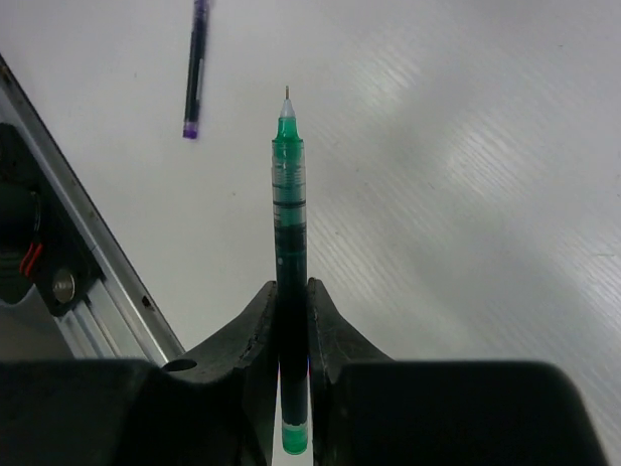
- For this image, determine the depth of the spot at (90,258). Measure in meters. Reply in plain English.
- The camera sees the spot at (90,258) at a depth of 0.335 metres.
- How far into the scene is the spot at (241,363), counting from the camera in meters? Reply in plain English.
- Relative to the camera, the spot at (241,363) sits at a depth of 0.073 metres.
- How far is the spot at (394,218) from where the picture was taken in meters? Reply in plain English.
- Measured from the camera, the spot at (394,218) is 0.232 metres away.
- Report the depth value at the spot at (253,109). Measure in meters. Reply in plain English.
- The camera sees the spot at (253,109) at a depth of 0.273 metres.
